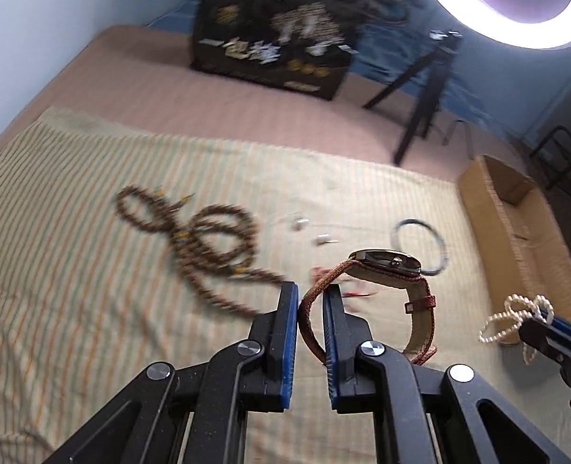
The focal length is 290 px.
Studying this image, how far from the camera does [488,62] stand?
1.214 m

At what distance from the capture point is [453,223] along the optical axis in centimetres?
32.4

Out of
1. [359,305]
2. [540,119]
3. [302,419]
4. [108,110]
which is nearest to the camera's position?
[302,419]

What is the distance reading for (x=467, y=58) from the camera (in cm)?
124.6

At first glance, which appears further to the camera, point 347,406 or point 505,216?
point 505,216

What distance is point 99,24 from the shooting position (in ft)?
1.125

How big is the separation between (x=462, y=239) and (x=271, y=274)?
0.803ft

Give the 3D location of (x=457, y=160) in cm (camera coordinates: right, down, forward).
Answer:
(29.0, -12.0, 42.2)

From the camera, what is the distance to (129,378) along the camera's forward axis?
6.46 inches

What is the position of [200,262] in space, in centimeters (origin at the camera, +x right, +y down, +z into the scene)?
(-6.7, 2.4, 22.0)

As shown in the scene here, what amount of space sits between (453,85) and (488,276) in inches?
29.45

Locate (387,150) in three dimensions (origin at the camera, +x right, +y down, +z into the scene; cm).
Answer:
(14.1, -11.3, 37.7)

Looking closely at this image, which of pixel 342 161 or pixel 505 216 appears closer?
pixel 342 161

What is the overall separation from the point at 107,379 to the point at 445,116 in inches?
26.49

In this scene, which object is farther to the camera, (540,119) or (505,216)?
(540,119)

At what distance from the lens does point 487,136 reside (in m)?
0.535

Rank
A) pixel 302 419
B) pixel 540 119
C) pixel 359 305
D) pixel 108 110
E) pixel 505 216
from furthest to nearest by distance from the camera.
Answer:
1. pixel 540 119
2. pixel 505 216
3. pixel 108 110
4. pixel 359 305
5. pixel 302 419

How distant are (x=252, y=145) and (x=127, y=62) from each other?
10.65 inches

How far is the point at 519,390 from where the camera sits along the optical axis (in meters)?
0.215

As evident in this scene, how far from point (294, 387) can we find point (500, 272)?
0.248m

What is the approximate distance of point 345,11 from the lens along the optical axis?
0.296 metres

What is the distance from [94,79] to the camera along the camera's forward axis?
308 millimetres

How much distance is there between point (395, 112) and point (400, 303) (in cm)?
35.0
